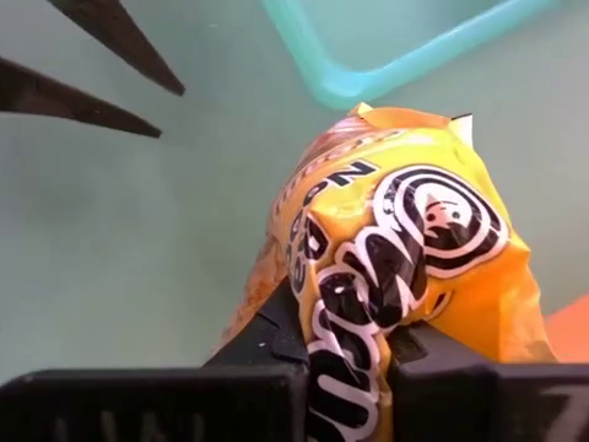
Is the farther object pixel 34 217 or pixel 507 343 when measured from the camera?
pixel 34 217

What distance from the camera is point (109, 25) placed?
0.495 ft

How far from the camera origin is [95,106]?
162 mm

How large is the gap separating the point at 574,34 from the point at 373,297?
0.833 ft

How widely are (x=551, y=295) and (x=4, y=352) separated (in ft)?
0.98

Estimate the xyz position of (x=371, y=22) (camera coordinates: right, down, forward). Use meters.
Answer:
(0.044, -0.114, 0.230)

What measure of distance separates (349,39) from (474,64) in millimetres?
74

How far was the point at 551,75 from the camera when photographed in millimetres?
230

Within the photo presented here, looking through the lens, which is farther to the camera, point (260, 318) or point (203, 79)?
point (203, 79)

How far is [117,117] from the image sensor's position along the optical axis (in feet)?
0.56

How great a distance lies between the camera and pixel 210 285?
217 millimetres

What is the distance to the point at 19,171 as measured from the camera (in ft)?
0.72

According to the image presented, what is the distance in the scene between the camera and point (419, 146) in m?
0.09

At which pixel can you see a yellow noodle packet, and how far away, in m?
[395, 265], 0.071 m

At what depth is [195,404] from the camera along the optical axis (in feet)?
0.11

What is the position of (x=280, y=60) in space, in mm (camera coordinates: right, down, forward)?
(-8, -91, 227)

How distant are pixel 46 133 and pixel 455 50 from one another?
0.776 ft
